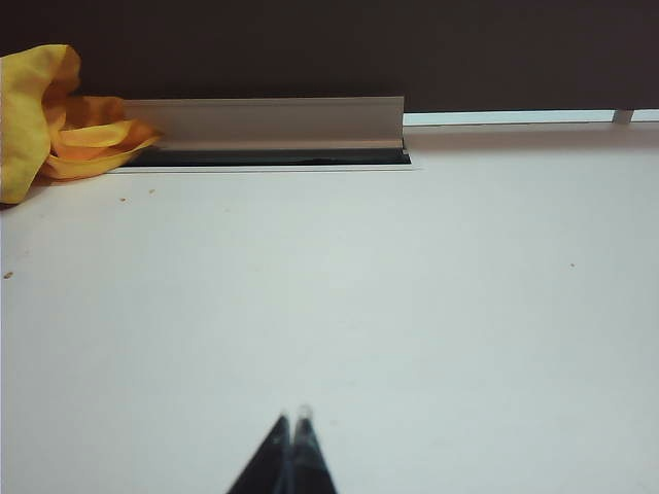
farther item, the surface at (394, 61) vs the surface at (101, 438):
the surface at (394, 61)
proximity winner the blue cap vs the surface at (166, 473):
no blue cap in view
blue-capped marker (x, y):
blue-capped marker not found
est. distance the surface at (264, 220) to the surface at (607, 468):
13.1 in
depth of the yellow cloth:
20.7 in
